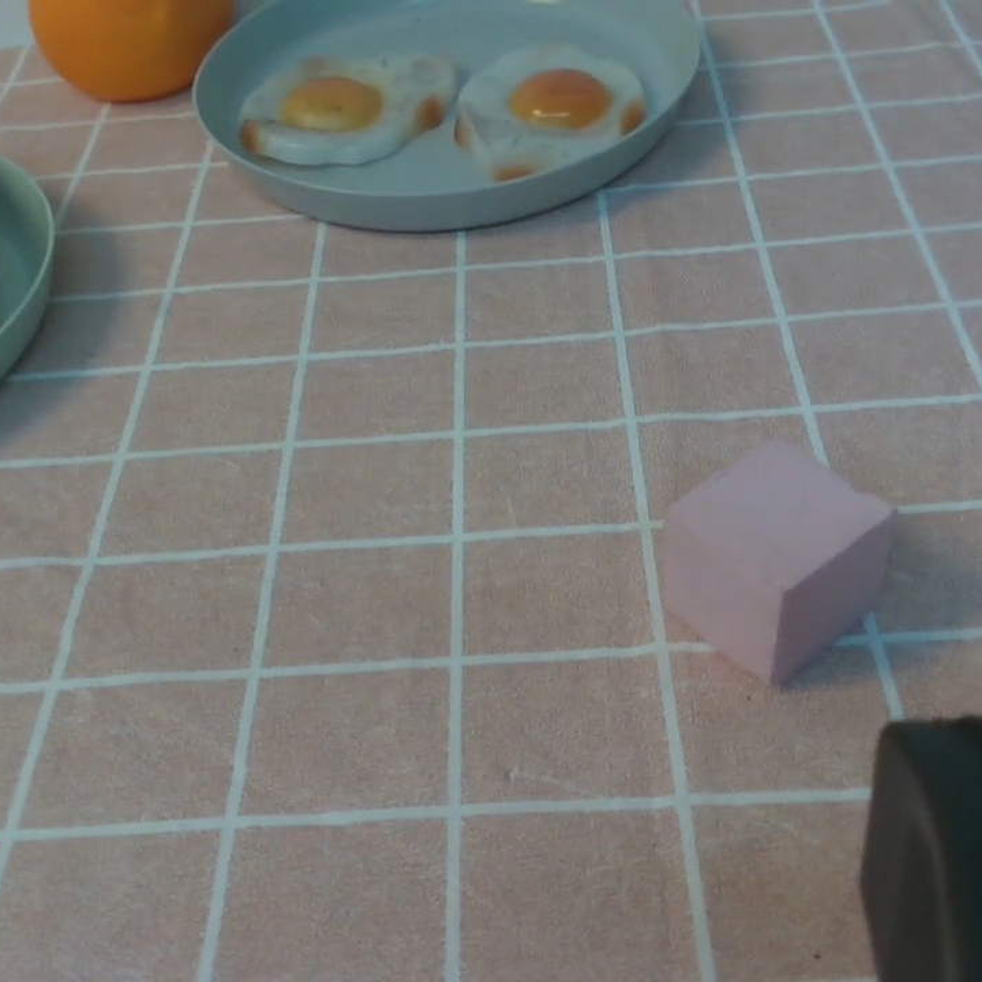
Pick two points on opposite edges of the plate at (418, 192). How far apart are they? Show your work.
Physical size ~ 17.7 cm
Edge pixels: (198, 115), (675, 115)
Apparent size = 675 - 198 = 477 px
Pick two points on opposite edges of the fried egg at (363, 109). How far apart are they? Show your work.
Physical size ~ 8.0 cm
Edge pixels: (242, 114), (451, 107)
Apparent size = sqrt((451 - 242)**2 + (114 - 107)**2) = 209 px
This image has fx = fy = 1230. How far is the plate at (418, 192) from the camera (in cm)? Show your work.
Distance = focal length * physical size / apparent size = 1230 * 17.7 / 477 = 45.6 cm
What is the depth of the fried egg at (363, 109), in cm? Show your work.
Distance = focal length * physical size / apparent size = 1230 * 8.0 / 209 = 47.1 cm
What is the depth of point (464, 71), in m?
0.490
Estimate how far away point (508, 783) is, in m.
0.265
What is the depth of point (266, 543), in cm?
32.3
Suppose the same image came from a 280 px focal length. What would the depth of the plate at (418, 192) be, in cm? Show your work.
Distance = focal length * physical size / apparent size = 280 * 17.7 / 477 = 10.4 cm
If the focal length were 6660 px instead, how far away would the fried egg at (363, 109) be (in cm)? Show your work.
Distance = focal length * physical size / apparent size = 6660 * 8.0 / 209 = 254.9 cm
